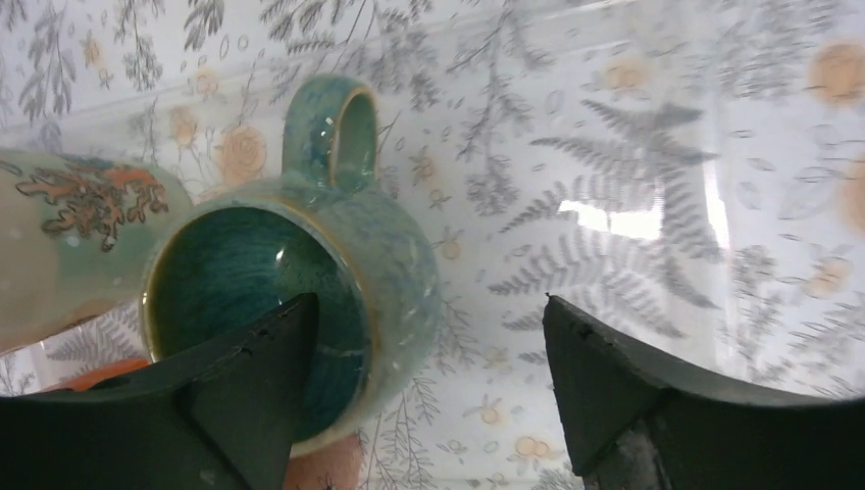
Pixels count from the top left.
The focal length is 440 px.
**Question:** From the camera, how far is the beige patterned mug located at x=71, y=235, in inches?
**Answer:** 6.8 inches.

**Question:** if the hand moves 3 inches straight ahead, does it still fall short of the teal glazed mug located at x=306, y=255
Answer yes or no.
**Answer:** No.

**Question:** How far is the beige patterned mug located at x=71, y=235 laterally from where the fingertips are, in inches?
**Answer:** Left: 5.6 inches.

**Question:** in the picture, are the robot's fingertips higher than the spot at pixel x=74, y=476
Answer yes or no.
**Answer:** Yes.

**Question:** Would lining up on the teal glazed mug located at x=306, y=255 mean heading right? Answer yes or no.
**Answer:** No.

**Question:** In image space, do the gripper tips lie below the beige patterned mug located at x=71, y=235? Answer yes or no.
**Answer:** Yes.

